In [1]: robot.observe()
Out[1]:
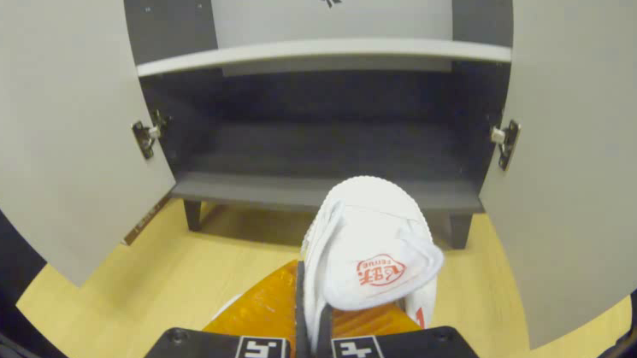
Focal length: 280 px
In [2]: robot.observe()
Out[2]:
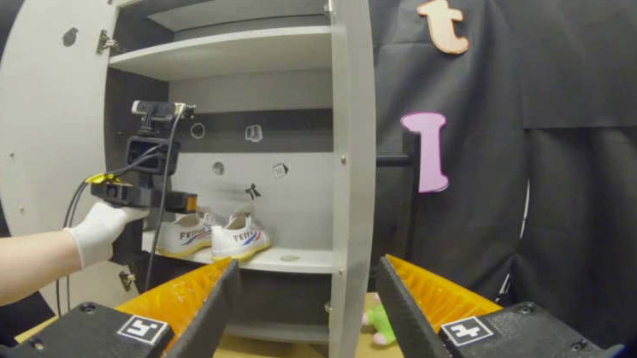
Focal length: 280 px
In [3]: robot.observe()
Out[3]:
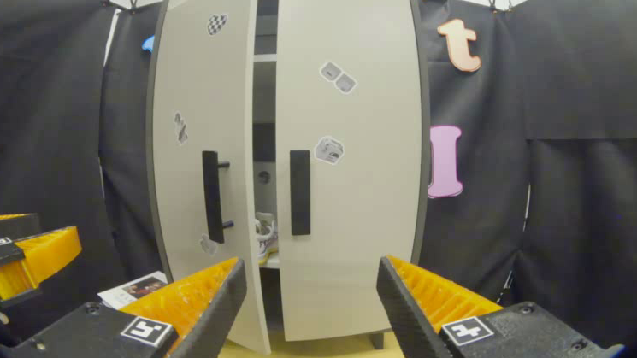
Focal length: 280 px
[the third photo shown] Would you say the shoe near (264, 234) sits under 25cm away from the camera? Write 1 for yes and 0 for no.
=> 0
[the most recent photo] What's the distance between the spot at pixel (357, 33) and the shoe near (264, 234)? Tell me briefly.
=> approx 45.2cm
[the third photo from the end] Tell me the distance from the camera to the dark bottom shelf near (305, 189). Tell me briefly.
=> Around 36.8cm.
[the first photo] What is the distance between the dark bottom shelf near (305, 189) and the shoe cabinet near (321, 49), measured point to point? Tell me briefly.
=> I'd say 20.6cm.
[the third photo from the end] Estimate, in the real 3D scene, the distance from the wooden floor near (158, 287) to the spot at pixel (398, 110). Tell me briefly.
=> About 58.1cm.
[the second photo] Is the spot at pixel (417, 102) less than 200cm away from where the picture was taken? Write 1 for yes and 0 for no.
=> 1
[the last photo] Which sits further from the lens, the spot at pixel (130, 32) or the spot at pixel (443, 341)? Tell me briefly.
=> It's the spot at pixel (130, 32).
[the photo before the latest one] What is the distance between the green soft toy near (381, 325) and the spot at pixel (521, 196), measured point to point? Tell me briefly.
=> Approximately 78.6cm.
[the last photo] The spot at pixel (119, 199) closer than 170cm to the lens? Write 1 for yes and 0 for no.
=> 1
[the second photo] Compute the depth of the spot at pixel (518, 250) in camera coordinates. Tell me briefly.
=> Looks like 91.8cm.
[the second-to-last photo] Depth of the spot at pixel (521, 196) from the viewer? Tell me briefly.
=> I'd say 89.2cm.
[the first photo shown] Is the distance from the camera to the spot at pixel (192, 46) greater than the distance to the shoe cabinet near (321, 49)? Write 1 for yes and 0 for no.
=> 1
